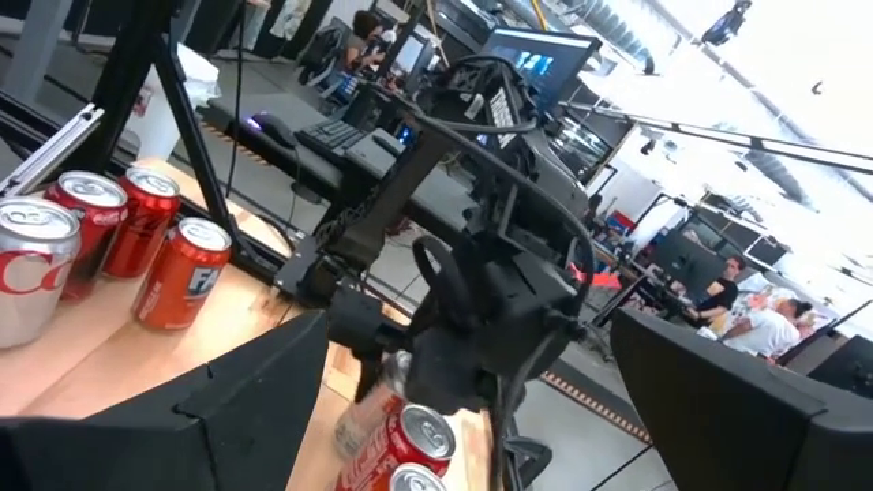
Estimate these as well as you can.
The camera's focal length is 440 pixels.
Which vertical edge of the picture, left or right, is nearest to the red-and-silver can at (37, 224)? left
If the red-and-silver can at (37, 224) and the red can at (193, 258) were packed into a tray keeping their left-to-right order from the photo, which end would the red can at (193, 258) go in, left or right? right
